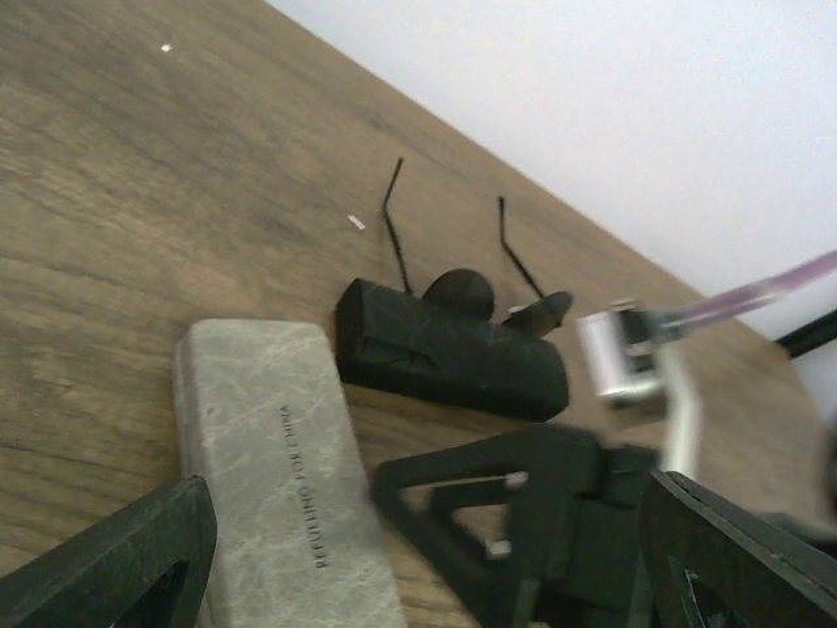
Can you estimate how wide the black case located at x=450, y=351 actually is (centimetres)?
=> Around 5.6 centimetres
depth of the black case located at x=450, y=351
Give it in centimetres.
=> Around 29.9 centimetres
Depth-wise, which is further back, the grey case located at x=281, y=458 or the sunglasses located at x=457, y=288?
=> The sunglasses
